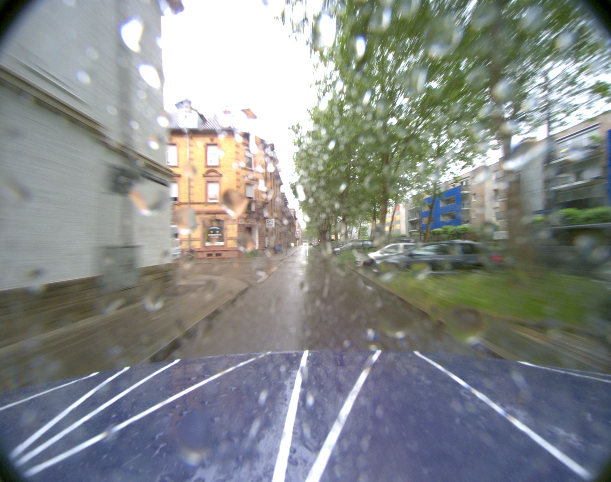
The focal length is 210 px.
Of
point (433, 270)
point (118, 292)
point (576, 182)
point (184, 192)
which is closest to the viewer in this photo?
point (118, 292)

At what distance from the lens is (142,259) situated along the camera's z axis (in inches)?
231

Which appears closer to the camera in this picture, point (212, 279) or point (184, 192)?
point (212, 279)

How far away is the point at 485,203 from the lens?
110ft

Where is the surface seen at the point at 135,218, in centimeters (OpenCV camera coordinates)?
(-452, -67, 566)

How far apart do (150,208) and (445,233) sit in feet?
133

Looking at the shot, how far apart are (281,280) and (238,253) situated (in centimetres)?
1116

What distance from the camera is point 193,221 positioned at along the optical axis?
1894 centimetres

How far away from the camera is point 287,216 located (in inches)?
1897

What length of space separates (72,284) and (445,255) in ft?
31.9

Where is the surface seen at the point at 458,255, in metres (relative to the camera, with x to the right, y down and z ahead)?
(5.18, 0.43, 7.29)

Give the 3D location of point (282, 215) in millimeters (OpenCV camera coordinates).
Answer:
(-4218, -4739, 36887)

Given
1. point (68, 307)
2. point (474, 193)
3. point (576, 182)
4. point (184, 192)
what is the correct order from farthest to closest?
point (474, 193)
point (576, 182)
point (184, 192)
point (68, 307)

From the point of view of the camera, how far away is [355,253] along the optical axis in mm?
16135

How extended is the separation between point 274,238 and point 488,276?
23.8m

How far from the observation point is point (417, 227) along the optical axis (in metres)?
53.4

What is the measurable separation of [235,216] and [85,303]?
15.8 metres

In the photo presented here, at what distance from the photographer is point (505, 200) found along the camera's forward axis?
4980mm

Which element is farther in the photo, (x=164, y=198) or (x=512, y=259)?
(x=164, y=198)

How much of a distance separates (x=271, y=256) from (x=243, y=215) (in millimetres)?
5751

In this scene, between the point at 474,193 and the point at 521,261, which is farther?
the point at 474,193

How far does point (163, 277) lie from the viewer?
261 inches

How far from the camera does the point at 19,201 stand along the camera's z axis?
3.16 m
